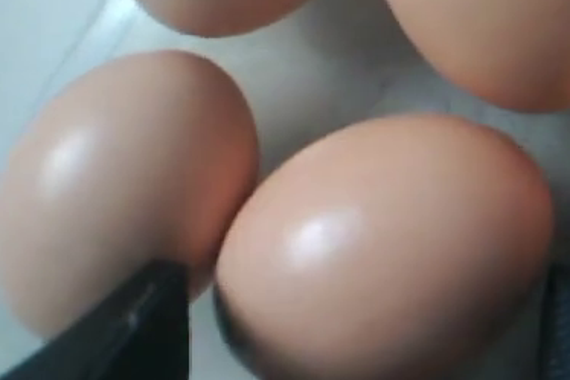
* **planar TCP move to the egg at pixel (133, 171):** left by 4 cm; up by 2 cm
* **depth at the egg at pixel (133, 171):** 11 cm
